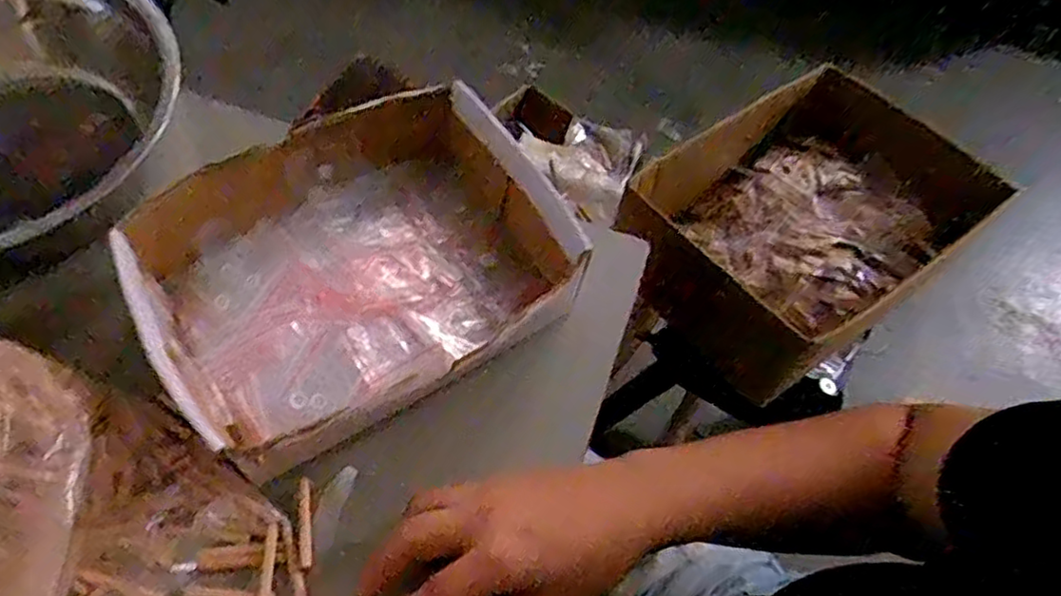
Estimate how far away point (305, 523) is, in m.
0.36
